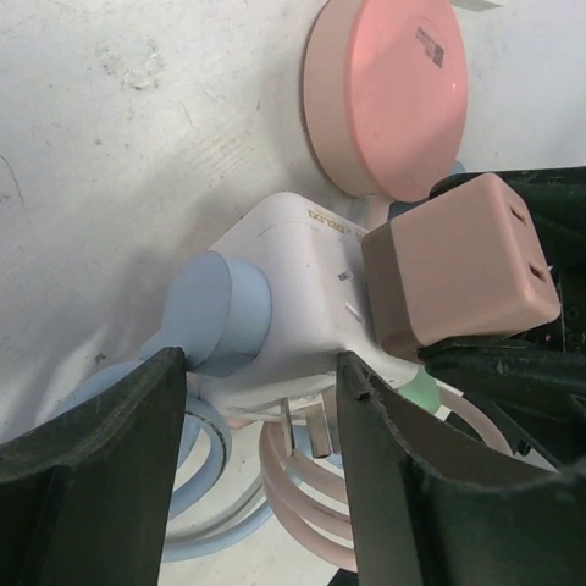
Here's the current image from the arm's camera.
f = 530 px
Going by the photo, to move the white cube socket to where the pink plug is, would you go right or left?
A. right
B. left

A. right

With respect to the round pink disc at (386, 92), what is the relative position of the pink plug at (460, 263) along the camera's left/right, up/down and forward/back axes?
A. 0 mm to the right, 81 mm up, 92 mm back
B. 0 mm to the right, 81 mm down, 92 mm back

B. 0 mm to the right, 81 mm down, 92 mm back

With the gripper camera view in mind, would the pink plug be narrower than 90 mm?
A. No
B. Yes

B. Yes

Take the round pink disc as the reference point: in the frame, is the white cube socket up or down from it?
A. up
B. down

B. down

With the white cube socket as the destination, does the round pink disc travel closer to the camera or farther from the camera?
A. closer
B. farther

A. closer

